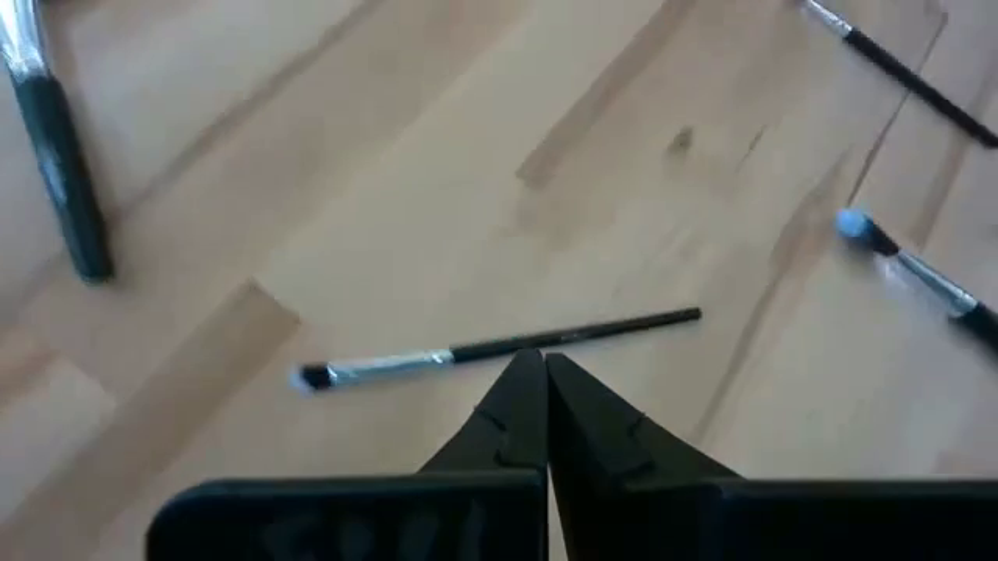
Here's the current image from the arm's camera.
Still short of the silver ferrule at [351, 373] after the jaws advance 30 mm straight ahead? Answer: Yes.
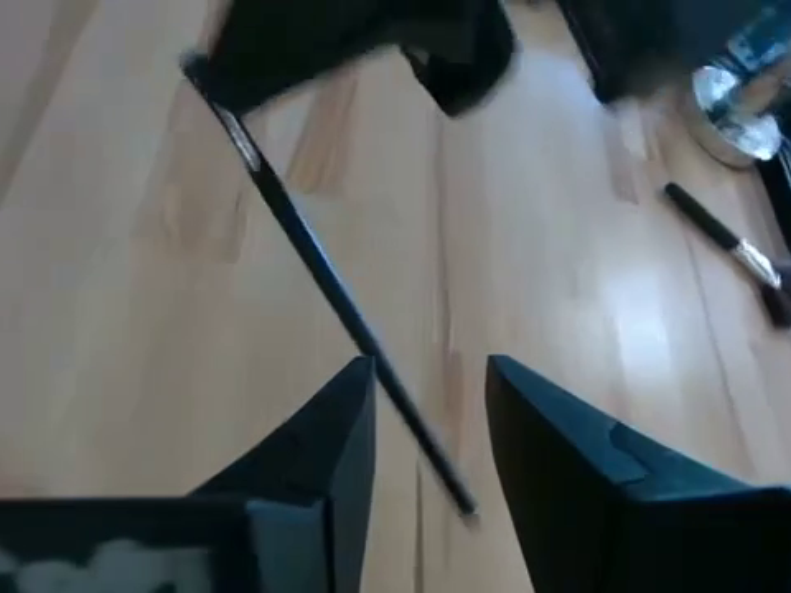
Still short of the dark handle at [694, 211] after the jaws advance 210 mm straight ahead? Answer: Yes.
